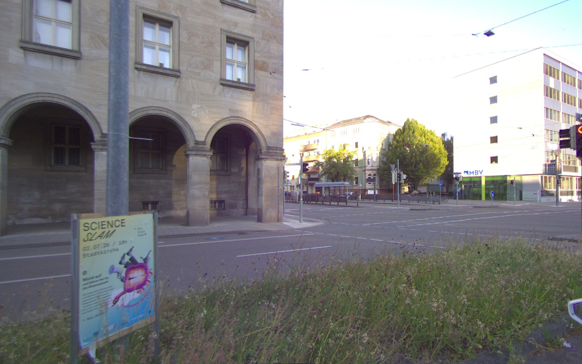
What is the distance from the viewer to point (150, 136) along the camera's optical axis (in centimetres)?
1613

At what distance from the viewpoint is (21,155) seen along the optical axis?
1326 centimetres

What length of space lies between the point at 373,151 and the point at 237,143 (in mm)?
51041

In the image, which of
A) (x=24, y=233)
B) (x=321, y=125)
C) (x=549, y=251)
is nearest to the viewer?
(x=549, y=251)

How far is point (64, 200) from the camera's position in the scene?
46.0ft

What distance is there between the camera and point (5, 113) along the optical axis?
10.4 m

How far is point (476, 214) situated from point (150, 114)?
19.2 metres

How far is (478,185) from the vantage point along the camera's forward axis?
48.9m

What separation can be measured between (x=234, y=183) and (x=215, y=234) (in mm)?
6586

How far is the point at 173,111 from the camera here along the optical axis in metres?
13.2

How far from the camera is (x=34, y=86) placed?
1084cm

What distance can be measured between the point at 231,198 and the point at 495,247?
1433cm

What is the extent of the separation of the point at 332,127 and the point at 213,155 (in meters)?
56.0

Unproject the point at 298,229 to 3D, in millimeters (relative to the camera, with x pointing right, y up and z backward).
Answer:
(224, -1869, -12726)

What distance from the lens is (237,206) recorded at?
59.6 ft

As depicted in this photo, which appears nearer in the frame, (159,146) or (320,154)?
(159,146)

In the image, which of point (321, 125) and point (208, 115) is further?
point (321, 125)

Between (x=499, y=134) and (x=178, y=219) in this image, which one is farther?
(x=499, y=134)

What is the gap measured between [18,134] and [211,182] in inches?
343

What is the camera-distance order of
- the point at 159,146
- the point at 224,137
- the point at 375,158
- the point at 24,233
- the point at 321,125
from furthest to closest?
the point at 321,125
the point at 375,158
the point at 224,137
the point at 159,146
the point at 24,233

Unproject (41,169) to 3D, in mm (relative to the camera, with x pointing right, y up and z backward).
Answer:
(-11489, 663, -13608)

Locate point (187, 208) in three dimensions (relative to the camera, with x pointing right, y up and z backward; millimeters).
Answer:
(-4826, -1062, -13563)

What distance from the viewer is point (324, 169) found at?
66.1 metres
